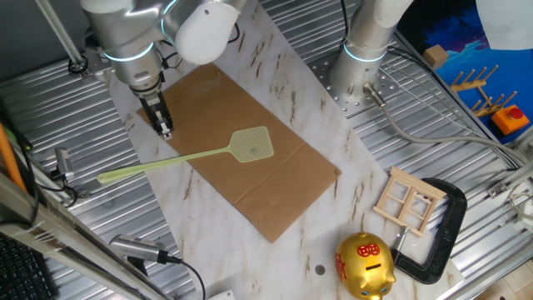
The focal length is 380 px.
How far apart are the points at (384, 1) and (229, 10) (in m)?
0.417
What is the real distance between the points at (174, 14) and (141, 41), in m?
0.106
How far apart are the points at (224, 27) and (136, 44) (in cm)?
18.2
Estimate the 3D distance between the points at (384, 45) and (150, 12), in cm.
63.8
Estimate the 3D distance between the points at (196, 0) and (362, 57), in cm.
57.3
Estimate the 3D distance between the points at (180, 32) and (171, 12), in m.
0.050
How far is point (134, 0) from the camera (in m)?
0.657
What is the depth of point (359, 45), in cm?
103.7
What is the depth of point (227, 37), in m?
0.690
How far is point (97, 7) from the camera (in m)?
0.643
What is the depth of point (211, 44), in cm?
67.6
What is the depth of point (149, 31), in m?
0.746
